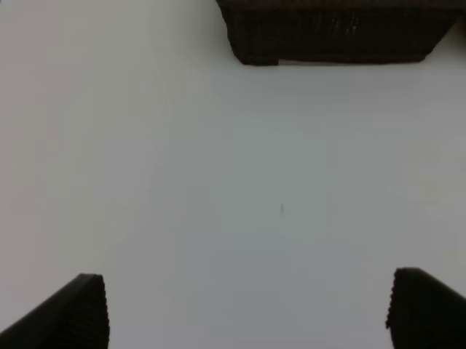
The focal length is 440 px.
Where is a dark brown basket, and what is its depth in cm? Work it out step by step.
Pixel: (377, 32)
Endpoints: (228, 32), (445, 32)
Apparent size = 445 − 228 = 217 px
Actual size ≈ 24.0 cm
Depth = focal length × actual size ÷ apparent size = 440 × 24.0 ÷ 217 = 48.7 cm
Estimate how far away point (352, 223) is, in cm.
41.4
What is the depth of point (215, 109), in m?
0.498
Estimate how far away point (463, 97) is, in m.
0.516
